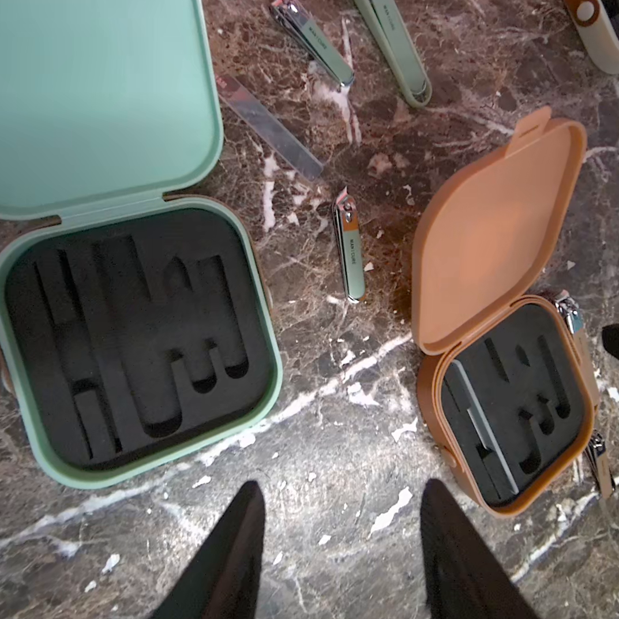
Is it more than 50mm in a straight line from the gripper's fingertips to the mint case @ (x=136, y=340)?
[a] Yes [b] No
a
On the screen, to get to the file @ (x=271, y=126), which vertical direction does the mint case @ (x=136, y=340) need to take?
[a] down [b] up
b
which direction does the mint case @ (x=136, y=340) need to be dragged to reach the file @ (x=271, y=126), right or left?
[a] right [b] left
a
After a forward step of 400mm, would the gripper's fingertips sit short of the file @ (x=271, y=126)?
[a] Yes [b] No
b
